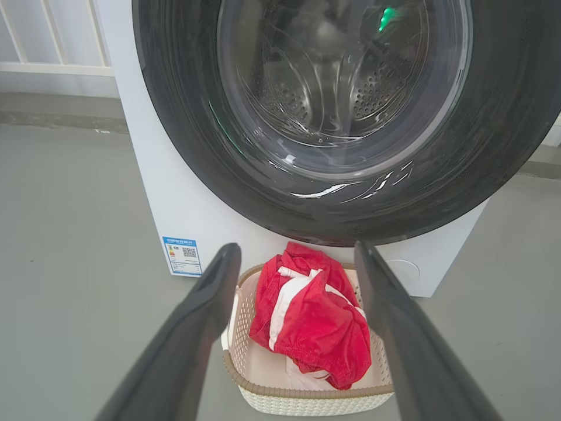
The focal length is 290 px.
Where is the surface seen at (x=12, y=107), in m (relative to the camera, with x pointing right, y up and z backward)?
(-1.132, 0.436, -1.203)

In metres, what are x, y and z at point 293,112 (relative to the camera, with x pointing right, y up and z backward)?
(0.022, 0.153, -0.440)

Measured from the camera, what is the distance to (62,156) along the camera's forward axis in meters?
1.087

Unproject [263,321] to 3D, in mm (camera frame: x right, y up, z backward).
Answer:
(-26, -179, -463)

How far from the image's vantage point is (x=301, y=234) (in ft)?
1.537

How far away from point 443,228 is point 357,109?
0.265 meters

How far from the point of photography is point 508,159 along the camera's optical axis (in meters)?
0.318

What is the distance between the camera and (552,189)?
1.057 metres

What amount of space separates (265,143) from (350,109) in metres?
0.141

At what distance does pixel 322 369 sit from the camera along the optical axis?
43.0 centimetres

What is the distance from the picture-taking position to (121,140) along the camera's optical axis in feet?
3.959

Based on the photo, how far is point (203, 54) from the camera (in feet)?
1.214

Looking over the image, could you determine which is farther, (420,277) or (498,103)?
(420,277)

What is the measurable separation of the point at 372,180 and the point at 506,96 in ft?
0.625

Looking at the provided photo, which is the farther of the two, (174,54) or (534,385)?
(534,385)

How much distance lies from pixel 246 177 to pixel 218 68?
0.156 m

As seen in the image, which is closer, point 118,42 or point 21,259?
point 118,42

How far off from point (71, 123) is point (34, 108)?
0.164m

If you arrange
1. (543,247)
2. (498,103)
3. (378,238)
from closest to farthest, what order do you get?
(498,103), (378,238), (543,247)

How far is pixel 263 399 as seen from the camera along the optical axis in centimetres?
36.3

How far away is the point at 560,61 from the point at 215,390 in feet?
2.063

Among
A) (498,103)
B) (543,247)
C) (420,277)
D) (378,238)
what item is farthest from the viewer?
(543,247)

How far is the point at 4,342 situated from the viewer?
0.526 meters
